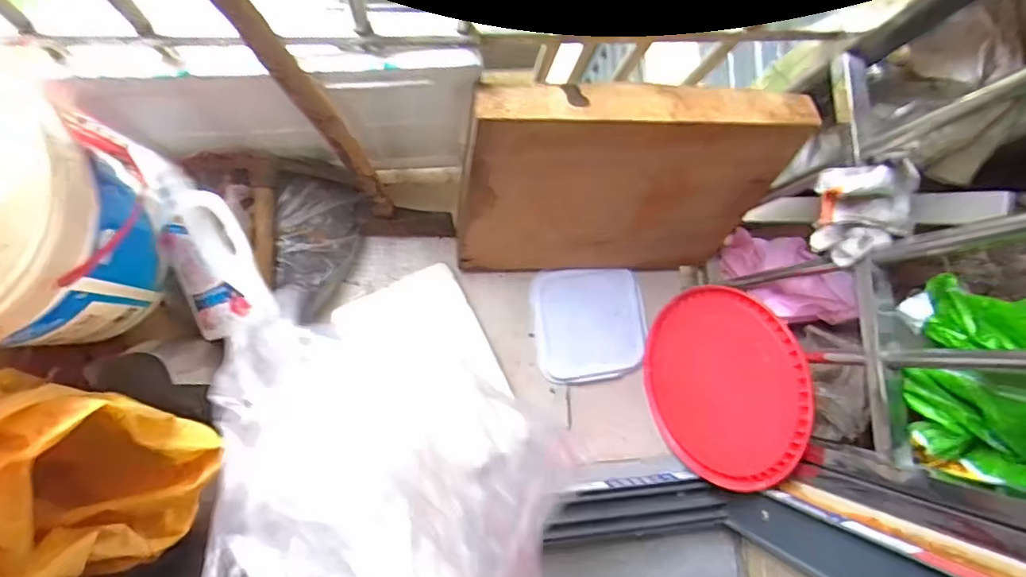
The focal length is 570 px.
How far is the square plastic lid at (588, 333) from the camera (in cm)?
99.1
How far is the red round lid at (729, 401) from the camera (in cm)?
86.7
